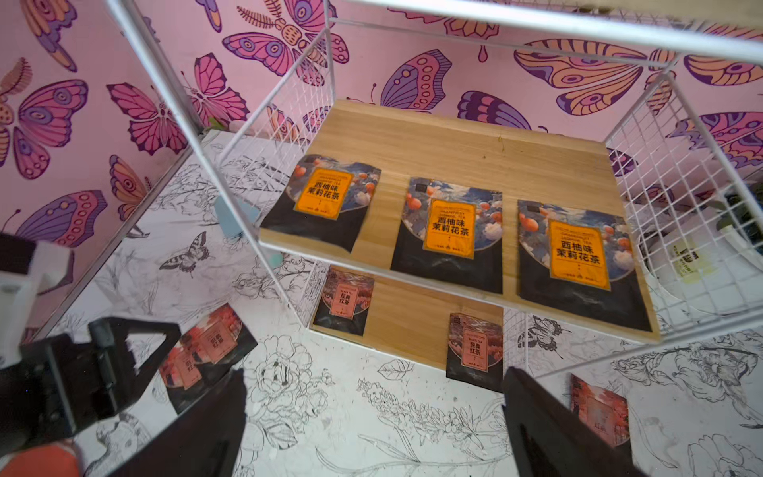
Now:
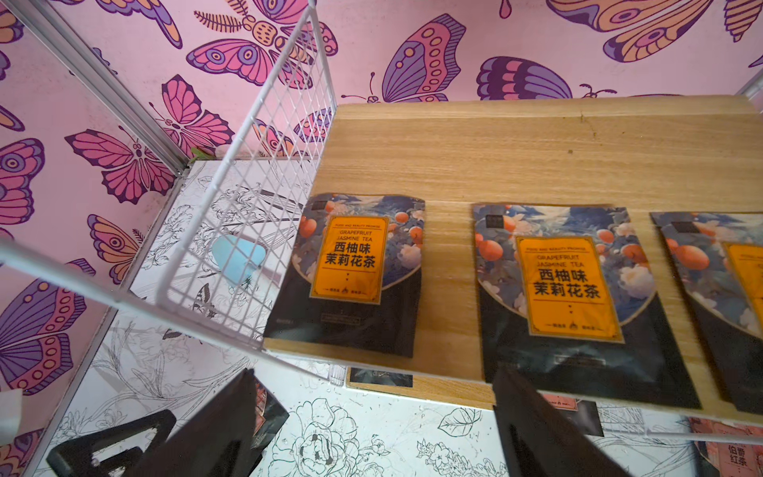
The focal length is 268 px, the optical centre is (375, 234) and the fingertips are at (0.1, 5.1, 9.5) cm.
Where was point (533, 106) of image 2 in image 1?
[472, 125]
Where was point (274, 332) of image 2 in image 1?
[267, 225]
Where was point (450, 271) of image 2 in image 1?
[386, 212]
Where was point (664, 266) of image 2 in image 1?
[514, 228]
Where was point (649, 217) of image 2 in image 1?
[516, 201]
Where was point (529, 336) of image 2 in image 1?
[421, 249]
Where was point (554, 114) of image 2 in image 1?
[483, 133]
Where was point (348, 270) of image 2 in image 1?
[321, 198]
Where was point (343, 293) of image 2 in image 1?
[315, 211]
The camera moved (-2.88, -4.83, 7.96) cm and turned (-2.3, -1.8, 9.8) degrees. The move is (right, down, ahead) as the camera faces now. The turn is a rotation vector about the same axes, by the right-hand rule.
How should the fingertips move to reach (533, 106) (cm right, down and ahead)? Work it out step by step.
Same point in image 1: (472, 125)
Lens distortion: small
Without the rotation = (472, 125) rotated by (2.3, 1.8, -9.8) degrees = (462, 95)
Disparity in x = 462 − 533 = -71 px
Pixels from centre = 462 − 375 = 87 px
Depth = (focal length × move right − pixels from centre × move ahead) / disparity = (268 × (-2.88) − 87 × 7.96) / (-71) = (-771.84 − 692.52) / (-71) = -1464.36 / (-71) = 20.6 cm
Right of the camera ≈ 12.2 cm
Down from the camera ≈ -9.1 cm
Offset = (right, down, depth) − fingertips = (12.2, -9.1, 20.6) − (0.1, 5.1, 9.5) = (12.1, -14.2, 11.1) cm
If I closed now, would that point be between the fingertips? no
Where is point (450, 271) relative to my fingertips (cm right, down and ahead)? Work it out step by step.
Same point in image 1: (386, 212)
Lens distortion: small
Without the rotation = (386, 212) rotated by (2.3, 1.8, -9.8) degrees = (390, 199)
Disparity in y = 199 − 271 = -72 px
Pixels from centre = 199 − 234 = -35 px
Depth = (focal length × move down − pixels from centre × move ahead) / disparity = (268 × (-4.83) − (-35) × 7.96) / (-72) = (-1294.44 − (-278.6)) / (-72) = -1015.84 / (-72) = 14.1 cm
Right of the camera = (x − centre x) × depth / focal length = (450 − 375) × 14.1 / 268 = 3.9 cm
Down from the camera = (y − centre y) × depth / focal length = (271 − 234) × 14.1 / 268 = 1.9 cm
Offset = (right, down, depth) − fingertips = (3.9, 1.9, 14.1) − (0.1, 5.1, 9.5) = (3.8, -3.2, 4.6) cm
If I closed now, would that point be between the fingertips? no
